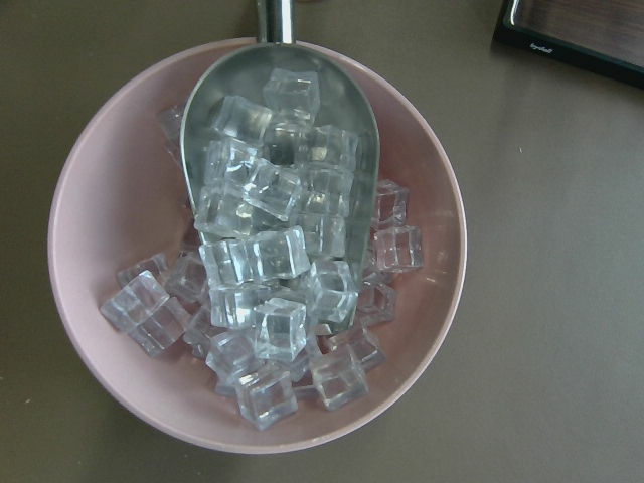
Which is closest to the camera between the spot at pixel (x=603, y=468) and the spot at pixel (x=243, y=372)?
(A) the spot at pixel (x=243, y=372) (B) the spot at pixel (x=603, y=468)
(A) the spot at pixel (x=243, y=372)
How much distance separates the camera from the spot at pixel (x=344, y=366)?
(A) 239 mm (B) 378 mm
(A) 239 mm
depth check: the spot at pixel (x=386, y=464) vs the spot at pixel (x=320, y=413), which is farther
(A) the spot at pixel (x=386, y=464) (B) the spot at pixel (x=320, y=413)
(A) the spot at pixel (x=386, y=464)
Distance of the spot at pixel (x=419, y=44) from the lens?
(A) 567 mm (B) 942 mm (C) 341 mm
(C) 341 mm
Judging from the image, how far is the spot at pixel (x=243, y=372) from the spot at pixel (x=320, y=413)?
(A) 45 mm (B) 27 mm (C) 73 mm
(A) 45 mm
